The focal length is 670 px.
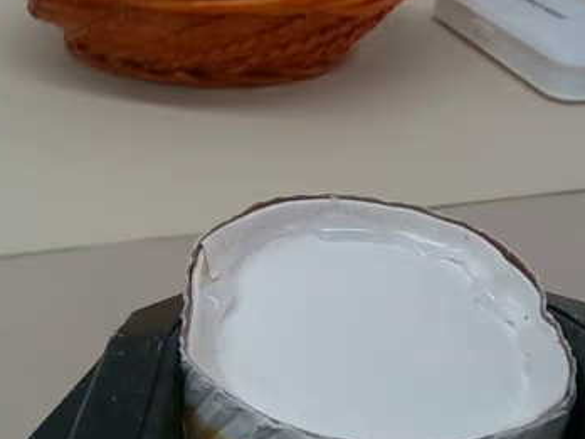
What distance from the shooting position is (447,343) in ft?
0.275

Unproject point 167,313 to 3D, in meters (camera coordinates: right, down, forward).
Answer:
(-0.017, 0.013, 0.092)

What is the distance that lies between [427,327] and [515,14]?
0.418 m

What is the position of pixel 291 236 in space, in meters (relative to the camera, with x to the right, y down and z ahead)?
(0.000, 0.003, 0.105)

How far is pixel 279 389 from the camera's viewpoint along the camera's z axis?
2.86 inches

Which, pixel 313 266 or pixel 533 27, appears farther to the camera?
pixel 533 27

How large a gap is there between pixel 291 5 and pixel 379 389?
0.286 metres

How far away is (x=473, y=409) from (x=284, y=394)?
0.021 metres

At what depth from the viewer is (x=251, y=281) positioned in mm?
94

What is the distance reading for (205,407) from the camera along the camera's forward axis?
0.239ft

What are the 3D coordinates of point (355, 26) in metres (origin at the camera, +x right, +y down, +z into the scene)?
(0.035, -0.108, 0.382)

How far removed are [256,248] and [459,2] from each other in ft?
1.441

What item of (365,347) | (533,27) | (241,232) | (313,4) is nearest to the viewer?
(365,347)

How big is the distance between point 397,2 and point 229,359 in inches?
12.94

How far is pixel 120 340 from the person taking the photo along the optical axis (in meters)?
0.082

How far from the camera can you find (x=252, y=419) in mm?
68

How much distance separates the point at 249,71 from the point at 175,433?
327 millimetres

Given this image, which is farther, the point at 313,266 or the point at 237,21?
the point at 237,21

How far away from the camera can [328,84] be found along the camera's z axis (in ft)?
1.321

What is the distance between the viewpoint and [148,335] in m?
0.083

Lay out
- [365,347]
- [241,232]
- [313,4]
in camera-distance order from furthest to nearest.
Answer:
1. [313,4]
2. [241,232]
3. [365,347]

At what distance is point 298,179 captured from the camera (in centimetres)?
29.8
